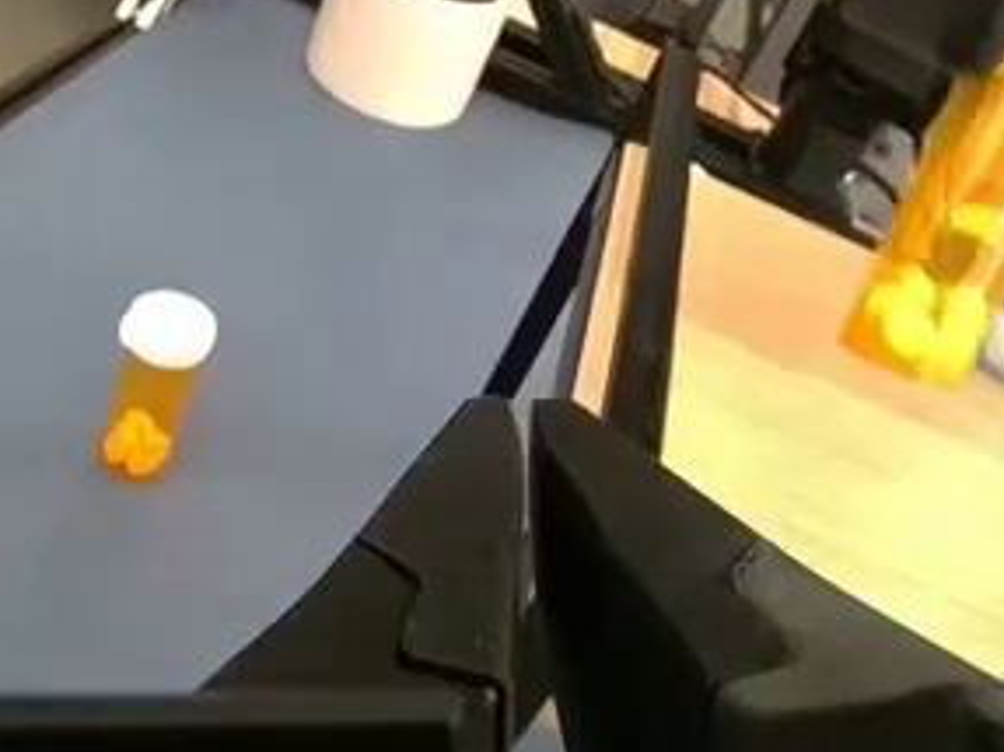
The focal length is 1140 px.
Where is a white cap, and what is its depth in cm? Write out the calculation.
Position in the image: (169, 327)
Endpoints: (128, 308), (209, 348)
Apparent size = sqrt((209 - 128)^2 + (348 - 308)^2) = 90 px
True size: about 2.7 cm
Depth = focal length * true size / apparent size = 1140 * 2.7 / 90 = 34.2 cm
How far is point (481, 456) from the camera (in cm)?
8.9
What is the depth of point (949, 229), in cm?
18.6
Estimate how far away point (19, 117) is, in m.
0.491
